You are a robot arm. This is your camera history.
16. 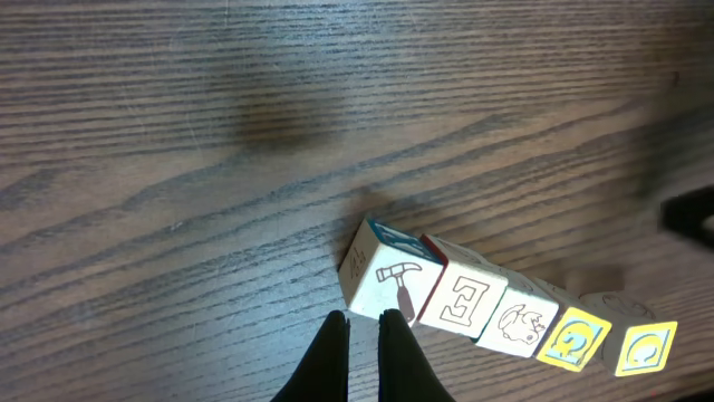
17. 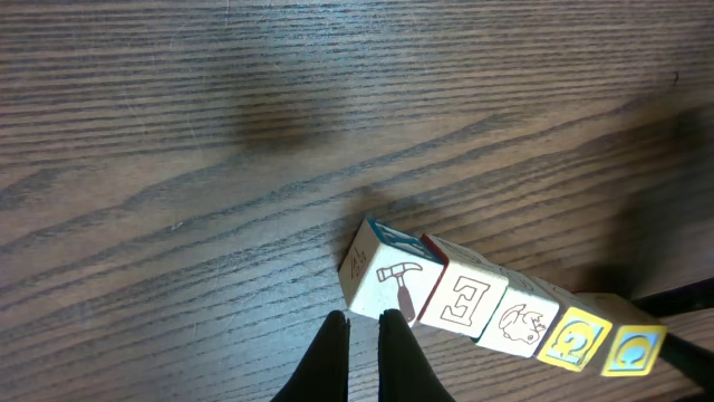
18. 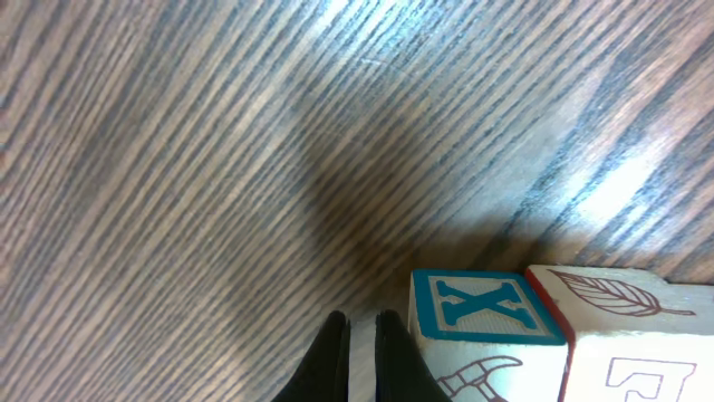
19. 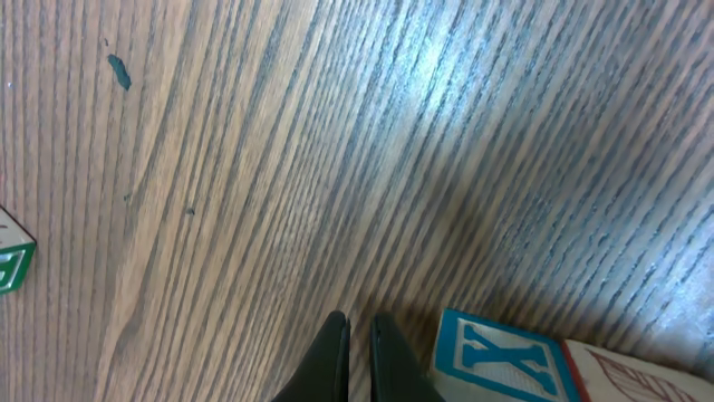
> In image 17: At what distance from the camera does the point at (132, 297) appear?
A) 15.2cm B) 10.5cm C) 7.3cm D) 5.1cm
A
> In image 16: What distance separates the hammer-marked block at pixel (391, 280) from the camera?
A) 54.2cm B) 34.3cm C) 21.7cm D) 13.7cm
D
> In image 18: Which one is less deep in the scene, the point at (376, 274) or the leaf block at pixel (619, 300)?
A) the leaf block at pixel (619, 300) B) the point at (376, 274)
A
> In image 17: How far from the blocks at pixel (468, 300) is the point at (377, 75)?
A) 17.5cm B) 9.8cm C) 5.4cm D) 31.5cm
B
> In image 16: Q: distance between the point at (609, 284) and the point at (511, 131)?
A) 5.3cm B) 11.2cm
B
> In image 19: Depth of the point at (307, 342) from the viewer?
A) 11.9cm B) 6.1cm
A
